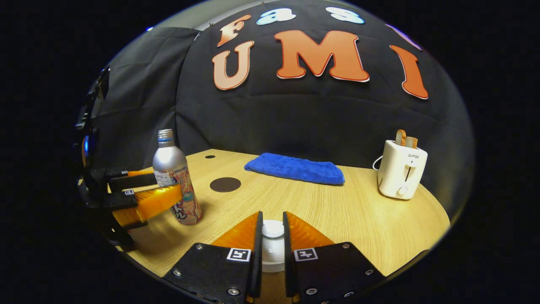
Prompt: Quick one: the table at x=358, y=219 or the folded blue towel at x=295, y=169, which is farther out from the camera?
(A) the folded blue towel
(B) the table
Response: A

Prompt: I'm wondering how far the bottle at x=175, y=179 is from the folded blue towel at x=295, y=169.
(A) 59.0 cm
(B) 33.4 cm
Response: B

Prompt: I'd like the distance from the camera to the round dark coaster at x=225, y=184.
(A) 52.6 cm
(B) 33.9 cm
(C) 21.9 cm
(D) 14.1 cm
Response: B

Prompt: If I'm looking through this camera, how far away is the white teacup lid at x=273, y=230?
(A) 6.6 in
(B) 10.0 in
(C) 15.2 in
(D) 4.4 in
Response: D

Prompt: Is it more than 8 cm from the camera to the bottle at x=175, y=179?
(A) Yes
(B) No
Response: A

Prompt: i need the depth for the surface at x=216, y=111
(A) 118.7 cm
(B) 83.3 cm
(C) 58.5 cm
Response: C

